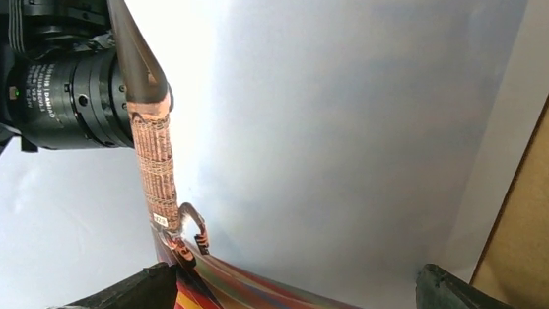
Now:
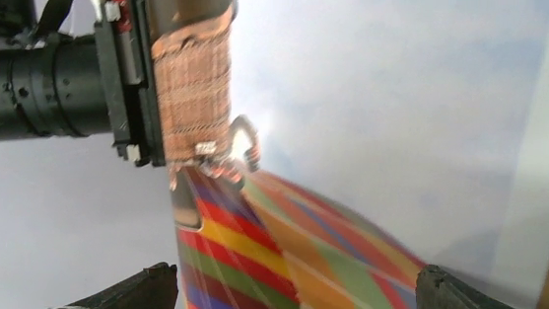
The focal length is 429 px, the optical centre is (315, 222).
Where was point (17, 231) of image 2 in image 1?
[113, 260]
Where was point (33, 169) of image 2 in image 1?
[131, 200]
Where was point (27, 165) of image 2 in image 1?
[125, 196]
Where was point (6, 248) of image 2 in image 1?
[103, 276]
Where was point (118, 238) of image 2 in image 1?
hidden
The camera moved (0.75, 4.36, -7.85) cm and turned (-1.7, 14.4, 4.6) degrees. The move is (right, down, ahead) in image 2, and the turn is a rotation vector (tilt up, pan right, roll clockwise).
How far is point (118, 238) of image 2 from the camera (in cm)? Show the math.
In image 1: hidden, so can't triangulate
Depth by eye ≈ 55.8 cm
